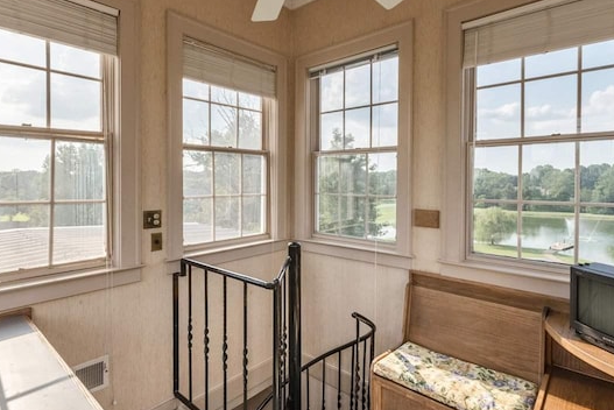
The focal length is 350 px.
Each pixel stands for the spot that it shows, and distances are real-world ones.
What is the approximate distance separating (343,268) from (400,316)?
0.56 m

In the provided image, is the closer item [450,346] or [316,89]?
[450,346]

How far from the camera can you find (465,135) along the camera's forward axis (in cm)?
225

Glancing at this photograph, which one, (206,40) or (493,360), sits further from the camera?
(206,40)

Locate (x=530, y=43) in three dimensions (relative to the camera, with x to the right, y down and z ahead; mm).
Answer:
(1266, -913, 1978)

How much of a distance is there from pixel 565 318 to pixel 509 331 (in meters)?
0.29

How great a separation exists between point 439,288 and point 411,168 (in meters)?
0.82

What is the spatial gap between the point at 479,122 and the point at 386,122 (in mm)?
639

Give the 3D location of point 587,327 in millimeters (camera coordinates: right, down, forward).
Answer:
(1277, 558, 1604)

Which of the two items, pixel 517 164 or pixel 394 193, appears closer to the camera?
pixel 517 164

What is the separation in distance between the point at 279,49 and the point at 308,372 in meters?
2.65

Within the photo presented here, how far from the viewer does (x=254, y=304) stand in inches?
113

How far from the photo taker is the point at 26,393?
1206 millimetres

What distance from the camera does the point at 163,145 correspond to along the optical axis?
2.24 meters

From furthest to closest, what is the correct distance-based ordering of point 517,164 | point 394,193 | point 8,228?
1. point 394,193
2. point 517,164
3. point 8,228

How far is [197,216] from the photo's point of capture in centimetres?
251

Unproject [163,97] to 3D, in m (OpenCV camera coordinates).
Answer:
(-0.91, -0.68, 2.23)

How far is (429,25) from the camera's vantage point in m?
2.31

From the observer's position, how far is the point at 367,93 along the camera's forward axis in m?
2.71

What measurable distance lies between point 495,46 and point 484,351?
5.94 feet

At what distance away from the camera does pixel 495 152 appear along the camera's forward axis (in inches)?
86.1

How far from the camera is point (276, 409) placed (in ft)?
5.61

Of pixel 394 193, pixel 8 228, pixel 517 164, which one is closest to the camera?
pixel 8 228
